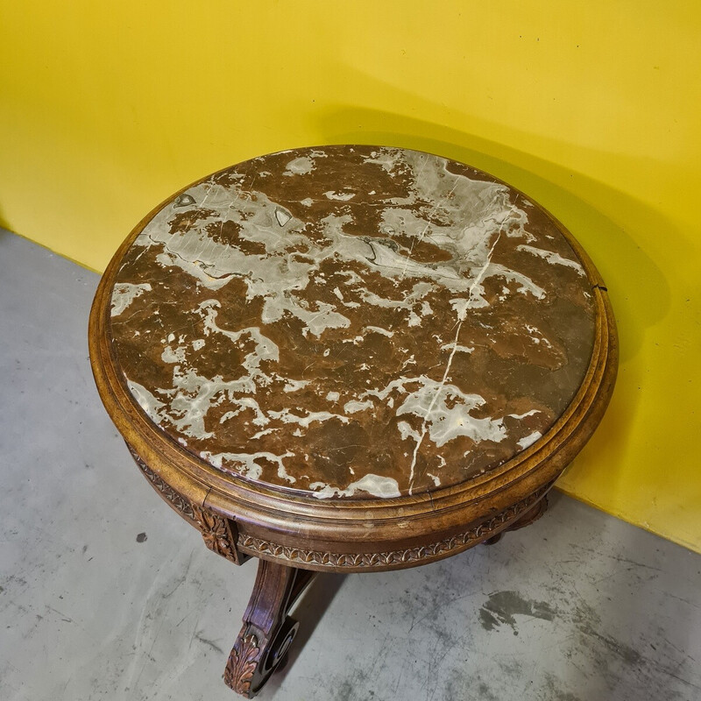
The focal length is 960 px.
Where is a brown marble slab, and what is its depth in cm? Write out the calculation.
Location: (353, 322)
Opposite edges: (111, 315), (591, 329)
Apparent span = √((591 - 111)² + (329 - 315)²) = 480 px
True span ≈ 64.4 cm
Depth = focal length × true span / apparent span = 960 × 64.4 / 480 = 128.8 cm
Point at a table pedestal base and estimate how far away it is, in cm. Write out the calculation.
Location: (277, 622)
Opposite edges: (227, 662), (545, 496)
Apparent span = √((545 - 227)² + (662 - 496)²) = 359 px
True span ≈ 55.6 cm
Depth = focal length × true span / apparent span = 960 × 55.6 / 359 = 148.7 cm
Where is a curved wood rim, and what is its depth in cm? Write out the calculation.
Location: (356, 515)
Opposite edges: (137, 449), (579, 449)
Apparent span = 579 - 137 = 442 px
True span ≈ 52.7 cm
Depth = focal length × true span / apparent span = 960 × 52.7 / 442 = 114.5 cm
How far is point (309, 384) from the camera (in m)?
1.21
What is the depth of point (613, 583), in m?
1.74
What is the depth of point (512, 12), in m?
1.41
